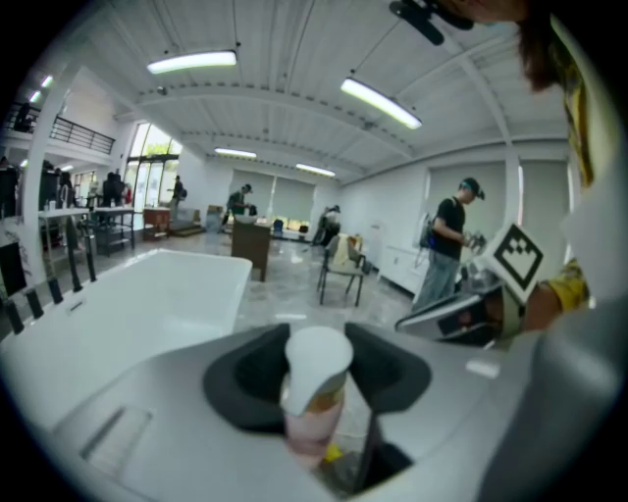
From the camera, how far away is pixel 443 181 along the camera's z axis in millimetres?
2199

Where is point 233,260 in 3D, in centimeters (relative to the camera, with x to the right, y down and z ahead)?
(-54.1, 5.9, 89.6)

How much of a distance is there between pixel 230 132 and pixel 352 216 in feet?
14.03

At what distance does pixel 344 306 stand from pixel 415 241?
6.752ft

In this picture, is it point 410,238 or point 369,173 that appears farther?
point 369,173

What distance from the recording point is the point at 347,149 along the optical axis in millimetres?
3229

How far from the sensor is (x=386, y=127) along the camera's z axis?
6.686 ft

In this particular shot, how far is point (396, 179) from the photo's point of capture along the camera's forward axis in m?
3.13

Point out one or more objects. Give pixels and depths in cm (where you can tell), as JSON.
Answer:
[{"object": "bottle", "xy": [312, 413]}, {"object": "chair", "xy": [345, 269], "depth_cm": 169.4}]

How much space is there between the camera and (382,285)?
2.61 metres

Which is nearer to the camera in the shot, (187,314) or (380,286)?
(187,314)

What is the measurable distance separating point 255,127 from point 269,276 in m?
3.33

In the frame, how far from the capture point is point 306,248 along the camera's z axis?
4822mm

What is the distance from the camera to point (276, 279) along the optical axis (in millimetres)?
2056

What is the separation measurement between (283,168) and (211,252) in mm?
3787

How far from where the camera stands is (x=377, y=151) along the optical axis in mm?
2993

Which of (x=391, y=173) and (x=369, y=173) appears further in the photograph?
(x=369, y=173)

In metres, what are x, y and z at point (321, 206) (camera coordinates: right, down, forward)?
(0.210, -1.687, 5.390)
